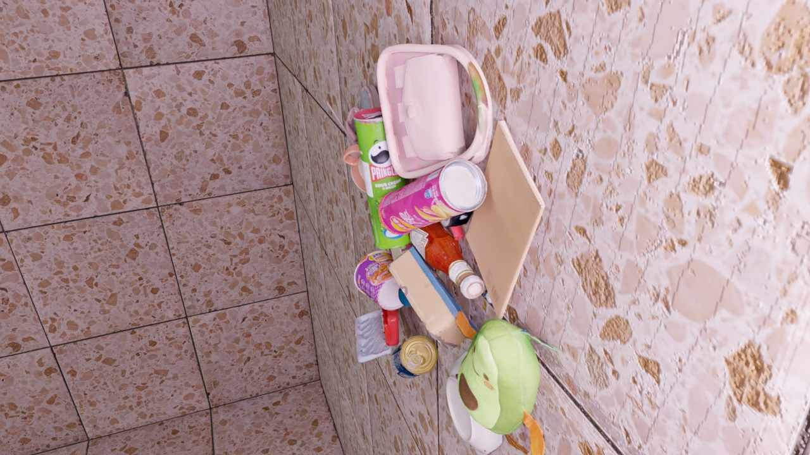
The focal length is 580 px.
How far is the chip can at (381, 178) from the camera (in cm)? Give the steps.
Opposite edges: (371, 107), (397, 248)
Physical size across the line of sight ≈ 23.8 cm
Size in pixels = √((397 - 371)² + (248 - 107)²) = 143 px
Distance from the camera = focal length · physical size / size in pixels = 580 · 23.8 / 143 = 96.5 cm
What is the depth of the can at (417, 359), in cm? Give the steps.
Opposite edges: (391, 356), (437, 356)
Physical size across the line of sight ≈ 9.4 cm
Size in pixels = 437 - 391 = 46 px
Distance from the camera = focal length · physical size / size in pixels = 580 · 9.4 / 46 = 118.5 cm
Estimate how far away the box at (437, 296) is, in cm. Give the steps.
Opposite edges: (399, 256), (460, 344)
Physical size across the line of sight ≈ 17.3 cm
Size in pixels = √((460 - 399)² + (344 - 256)²) = 107 px
Distance from the camera = focal length · physical size / size in pixels = 580 · 17.3 / 107 = 93.8 cm
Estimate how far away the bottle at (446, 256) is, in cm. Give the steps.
Opposite edges: (420, 228), (478, 297)
Physical size across the line of sight ≈ 14.1 cm
Size in pixels = √((478 - 420)² + (297 - 228)²) = 90 px
Distance from the camera = focal length · physical size / size in pixels = 580 · 14.1 / 90 = 90.9 cm
